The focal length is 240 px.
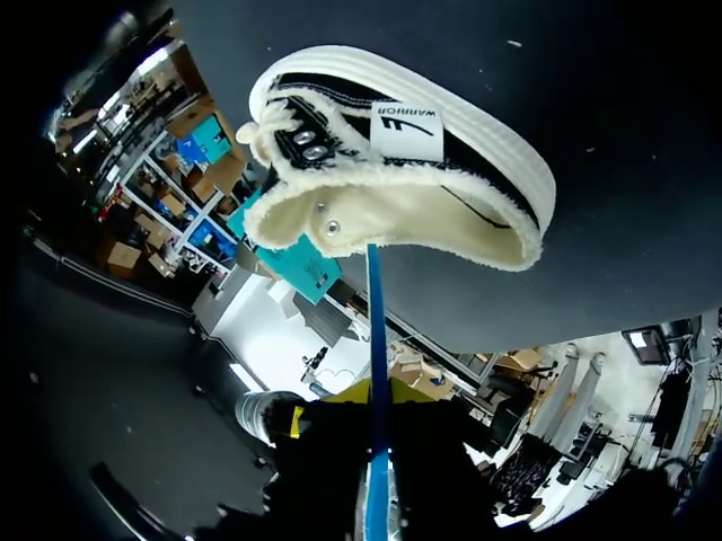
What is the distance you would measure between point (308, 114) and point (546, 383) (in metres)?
2.90

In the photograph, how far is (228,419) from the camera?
2.53m

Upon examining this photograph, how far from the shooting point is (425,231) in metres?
0.16

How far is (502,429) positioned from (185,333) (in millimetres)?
4599

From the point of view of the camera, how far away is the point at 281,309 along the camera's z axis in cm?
331.9

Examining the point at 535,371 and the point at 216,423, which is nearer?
the point at 535,371

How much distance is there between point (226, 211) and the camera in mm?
2512

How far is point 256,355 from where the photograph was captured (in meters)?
3.17

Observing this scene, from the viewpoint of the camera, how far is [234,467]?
75.24 inches

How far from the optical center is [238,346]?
10.563ft

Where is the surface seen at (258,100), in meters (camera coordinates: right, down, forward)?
(-0.096, -0.152, 0.129)

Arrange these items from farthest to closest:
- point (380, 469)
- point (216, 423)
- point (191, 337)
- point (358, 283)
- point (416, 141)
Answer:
point (191, 337) → point (216, 423) → point (358, 283) → point (416, 141) → point (380, 469)

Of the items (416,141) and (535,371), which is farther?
(535,371)

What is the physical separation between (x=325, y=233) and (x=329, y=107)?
88 millimetres

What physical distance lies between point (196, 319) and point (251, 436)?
7.039ft

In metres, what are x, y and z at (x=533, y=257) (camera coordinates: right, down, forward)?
(0.086, -0.017, 0.110)

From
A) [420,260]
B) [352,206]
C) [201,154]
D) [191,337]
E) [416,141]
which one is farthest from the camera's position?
[191,337]

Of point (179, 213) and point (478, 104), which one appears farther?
point (179, 213)

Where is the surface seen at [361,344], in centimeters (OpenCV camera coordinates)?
(-19.7, 72.8, 300.4)

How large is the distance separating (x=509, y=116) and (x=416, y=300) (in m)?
0.43

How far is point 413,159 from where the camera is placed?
0.310 ft

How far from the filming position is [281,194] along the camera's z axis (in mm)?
95

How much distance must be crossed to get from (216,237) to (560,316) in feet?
11.63
